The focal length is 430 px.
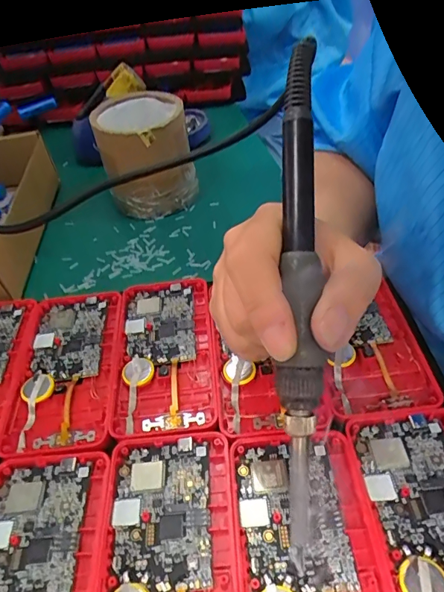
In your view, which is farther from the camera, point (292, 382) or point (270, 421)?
point (270, 421)

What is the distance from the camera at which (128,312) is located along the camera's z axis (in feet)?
1.001

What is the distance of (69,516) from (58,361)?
101mm

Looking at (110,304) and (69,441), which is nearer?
(69,441)

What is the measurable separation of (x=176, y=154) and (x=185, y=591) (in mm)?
335

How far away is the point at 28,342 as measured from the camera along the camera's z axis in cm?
29.4

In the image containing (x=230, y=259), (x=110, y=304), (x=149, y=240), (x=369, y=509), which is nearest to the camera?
(x=230, y=259)

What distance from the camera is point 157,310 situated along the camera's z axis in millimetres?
307

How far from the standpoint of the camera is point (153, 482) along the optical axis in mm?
217

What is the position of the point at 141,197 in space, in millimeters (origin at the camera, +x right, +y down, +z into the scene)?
(-75, -91, 400)

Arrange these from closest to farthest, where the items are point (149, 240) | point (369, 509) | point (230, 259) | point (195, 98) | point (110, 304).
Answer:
point (230, 259) < point (369, 509) < point (110, 304) < point (149, 240) < point (195, 98)

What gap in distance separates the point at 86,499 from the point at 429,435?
17.9 cm

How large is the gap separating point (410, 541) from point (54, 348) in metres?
0.233

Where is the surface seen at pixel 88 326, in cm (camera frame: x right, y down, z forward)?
(-9.4, 2.1, 30.1)

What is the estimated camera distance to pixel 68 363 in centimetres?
27.9

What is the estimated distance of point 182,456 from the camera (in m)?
0.227

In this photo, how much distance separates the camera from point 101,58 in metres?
0.553

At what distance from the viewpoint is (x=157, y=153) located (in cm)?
37.9

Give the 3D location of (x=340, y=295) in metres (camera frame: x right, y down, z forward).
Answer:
(0.046, 0.000, 0.167)

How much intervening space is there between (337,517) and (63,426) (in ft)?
0.506

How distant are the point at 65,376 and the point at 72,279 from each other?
118 millimetres

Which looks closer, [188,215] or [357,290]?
[357,290]

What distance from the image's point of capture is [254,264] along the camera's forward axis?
6.42 inches
